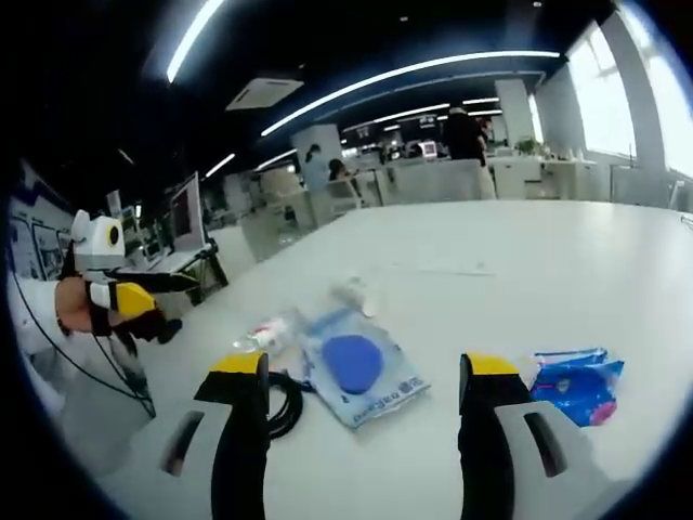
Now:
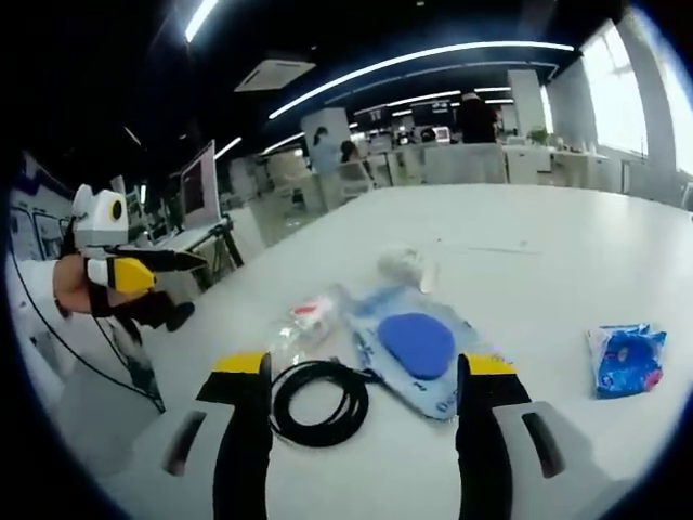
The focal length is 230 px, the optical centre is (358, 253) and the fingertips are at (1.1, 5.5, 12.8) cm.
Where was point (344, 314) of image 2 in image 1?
[298, 334]
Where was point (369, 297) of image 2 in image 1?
[321, 319]
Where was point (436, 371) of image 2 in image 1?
[362, 387]
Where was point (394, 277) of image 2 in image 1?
[345, 302]
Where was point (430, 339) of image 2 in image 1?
[362, 359]
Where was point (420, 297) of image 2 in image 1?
[362, 320]
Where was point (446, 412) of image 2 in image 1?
[358, 422]
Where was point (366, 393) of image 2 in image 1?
[301, 402]
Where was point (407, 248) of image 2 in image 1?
[353, 276]
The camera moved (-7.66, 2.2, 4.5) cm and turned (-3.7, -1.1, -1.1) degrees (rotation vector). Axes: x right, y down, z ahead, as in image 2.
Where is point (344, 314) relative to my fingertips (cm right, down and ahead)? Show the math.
Same point in image 1: (298, 334)
Lens distortion: too large to triangulate
Estimated depth ≈ 32.7 cm
Right of the camera ≈ -2.0 cm
Down from the camera ≈ 9.0 cm
Offset = (right, down, depth) - fingertips = (-2.0, 9.0, 32.7) - (1.1, 5.5, 12.8) = (-3.1, 3.5, 19.9) cm
Between the fingers? no
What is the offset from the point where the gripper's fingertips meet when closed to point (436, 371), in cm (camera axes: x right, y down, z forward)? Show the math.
Same point in image 1: (362, 387)
Lens distortion: too large to triangulate
Estimated depth ≈ 20.7 cm
Right of the camera ≈ 8.1 cm
Down from the camera ≈ 12.3 cm
Offset = (right, down, depth) - fingertips = (8.1, 12.3, 20.7) - (1.1, 5.5, 12.8) = (7.0, 6.8, 7.9) cm
Between the fingers? no
